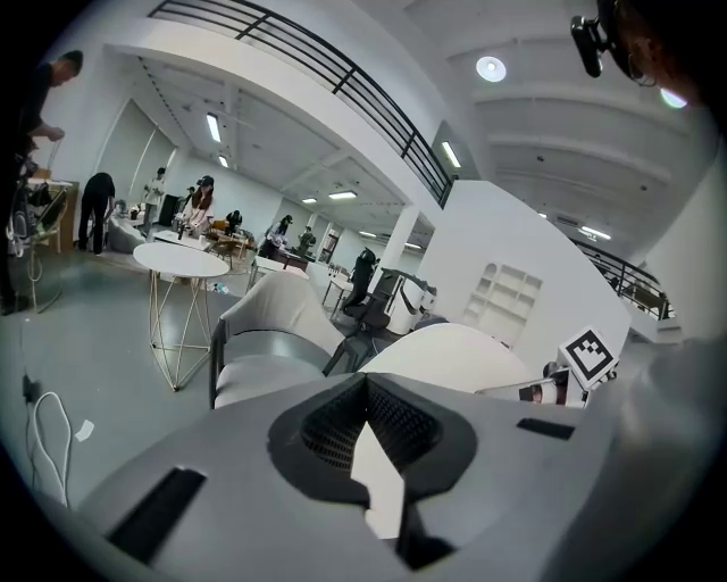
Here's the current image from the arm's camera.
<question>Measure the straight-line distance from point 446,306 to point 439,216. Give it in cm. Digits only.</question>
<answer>194</answer>
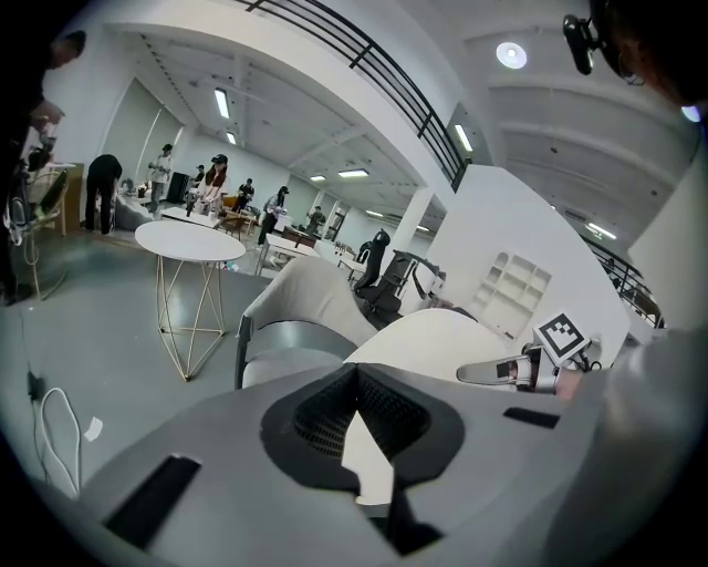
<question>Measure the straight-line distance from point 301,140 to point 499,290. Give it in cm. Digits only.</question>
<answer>496</answer>
